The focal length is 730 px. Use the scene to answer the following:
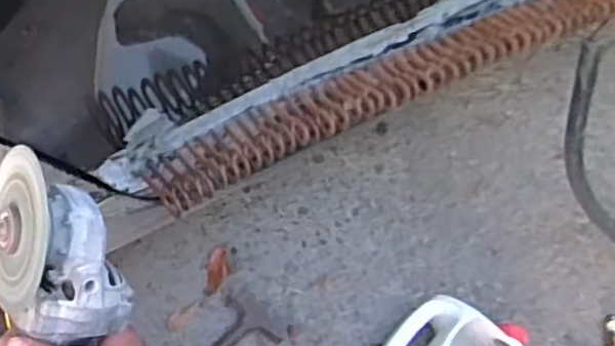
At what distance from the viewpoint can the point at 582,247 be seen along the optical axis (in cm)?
119.9

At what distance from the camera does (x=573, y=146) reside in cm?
105.4

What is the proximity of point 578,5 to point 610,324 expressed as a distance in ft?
1.672

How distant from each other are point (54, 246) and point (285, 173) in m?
0.753

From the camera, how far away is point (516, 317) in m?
1.083

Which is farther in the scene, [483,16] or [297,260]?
[297,260]

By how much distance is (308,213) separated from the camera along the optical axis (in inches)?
43.97

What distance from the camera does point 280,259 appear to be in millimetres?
1062

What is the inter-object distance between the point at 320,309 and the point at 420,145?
351mm

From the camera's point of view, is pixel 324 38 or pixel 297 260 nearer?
pixel 324 38

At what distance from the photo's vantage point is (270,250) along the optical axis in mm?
1068

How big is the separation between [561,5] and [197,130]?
0.410 m

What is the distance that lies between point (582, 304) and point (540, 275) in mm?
68

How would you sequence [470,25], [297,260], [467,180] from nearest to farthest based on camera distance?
[470,25] → [297,260] → [467,180]

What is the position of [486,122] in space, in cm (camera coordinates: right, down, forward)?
(28.1, -7.6, 130.5)

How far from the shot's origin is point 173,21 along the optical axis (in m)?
0.687

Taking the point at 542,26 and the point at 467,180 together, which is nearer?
the point at 542,26

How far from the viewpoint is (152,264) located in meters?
1.017

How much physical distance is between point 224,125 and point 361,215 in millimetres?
546

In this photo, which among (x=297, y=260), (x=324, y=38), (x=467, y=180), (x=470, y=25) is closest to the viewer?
(x=324, y=38)

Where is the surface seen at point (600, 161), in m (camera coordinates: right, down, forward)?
(0.453, -0.009, 1.299)

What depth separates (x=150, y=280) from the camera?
998 mm

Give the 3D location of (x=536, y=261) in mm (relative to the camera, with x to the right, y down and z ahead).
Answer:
(330, 137, 1169)
